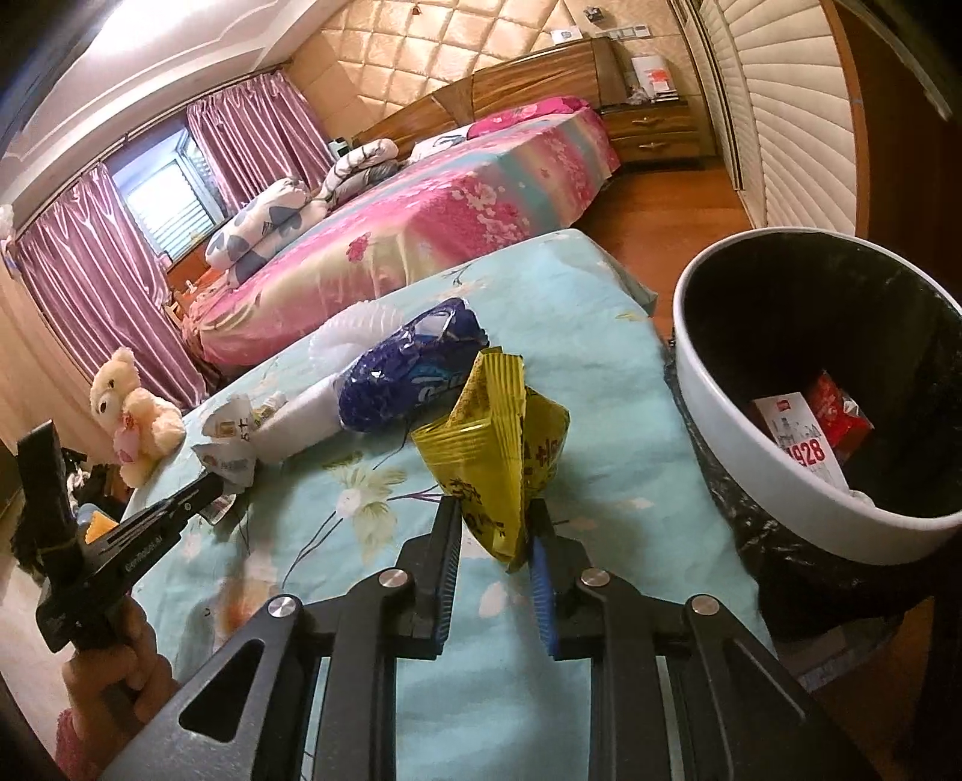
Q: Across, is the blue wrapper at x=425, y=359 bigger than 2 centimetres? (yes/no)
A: Yes.
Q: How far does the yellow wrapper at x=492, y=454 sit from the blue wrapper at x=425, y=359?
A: 8.3 centimetres.
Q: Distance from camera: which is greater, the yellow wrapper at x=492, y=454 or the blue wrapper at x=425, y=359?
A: The blue wrapper.
